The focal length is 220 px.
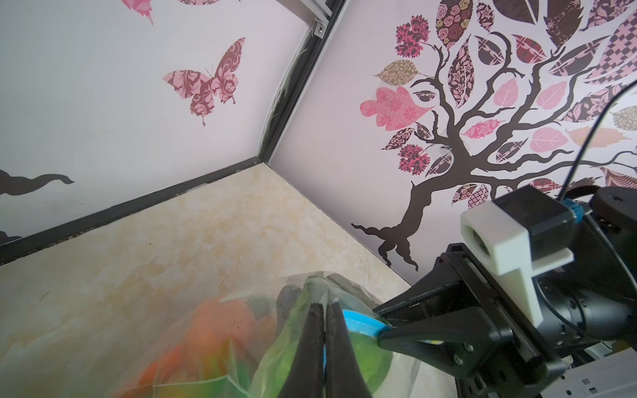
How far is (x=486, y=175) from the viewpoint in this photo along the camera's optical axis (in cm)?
57.8

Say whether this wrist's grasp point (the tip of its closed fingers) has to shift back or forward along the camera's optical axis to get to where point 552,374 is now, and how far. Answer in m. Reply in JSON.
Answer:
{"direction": "forward", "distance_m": 0.042}

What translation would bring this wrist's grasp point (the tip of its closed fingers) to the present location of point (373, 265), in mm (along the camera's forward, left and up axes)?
(542, -147, -153)

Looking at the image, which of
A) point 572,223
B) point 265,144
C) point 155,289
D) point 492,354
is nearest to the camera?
point 572,223

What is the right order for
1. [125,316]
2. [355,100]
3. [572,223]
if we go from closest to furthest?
[572,223] < [125,316] < [355,100]

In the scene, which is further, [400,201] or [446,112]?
[400,201]

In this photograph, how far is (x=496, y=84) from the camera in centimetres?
51.7

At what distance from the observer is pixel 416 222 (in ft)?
2.22

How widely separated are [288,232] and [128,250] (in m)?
0.30

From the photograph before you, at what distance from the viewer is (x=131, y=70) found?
0.31m

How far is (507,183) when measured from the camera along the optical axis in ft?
1.86

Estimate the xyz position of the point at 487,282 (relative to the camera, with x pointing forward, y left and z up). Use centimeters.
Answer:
(18.1, -13.5, -7.1)

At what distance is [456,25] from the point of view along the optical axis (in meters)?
0.51

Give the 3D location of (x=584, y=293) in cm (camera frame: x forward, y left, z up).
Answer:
(17.4, -20.6, -7.7)

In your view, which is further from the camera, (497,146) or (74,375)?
(497,146)

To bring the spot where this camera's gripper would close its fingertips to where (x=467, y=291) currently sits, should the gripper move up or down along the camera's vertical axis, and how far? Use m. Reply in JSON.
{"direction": "down", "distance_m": 0.027}

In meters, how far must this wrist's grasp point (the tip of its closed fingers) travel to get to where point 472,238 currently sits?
0.11

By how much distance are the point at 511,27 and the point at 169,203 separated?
2.595 ft

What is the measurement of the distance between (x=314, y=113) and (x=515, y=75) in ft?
1.62

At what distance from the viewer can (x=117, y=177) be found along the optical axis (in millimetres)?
377

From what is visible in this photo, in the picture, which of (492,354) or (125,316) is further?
(125,316)

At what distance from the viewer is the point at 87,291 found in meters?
0.28

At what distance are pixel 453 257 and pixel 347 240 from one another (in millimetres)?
466

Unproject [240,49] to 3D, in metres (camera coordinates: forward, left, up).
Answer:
(0.452, 0.167, 0.265)

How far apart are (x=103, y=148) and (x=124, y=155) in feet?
0.11

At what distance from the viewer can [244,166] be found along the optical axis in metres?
0.68

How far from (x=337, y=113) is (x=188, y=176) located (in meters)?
0.43
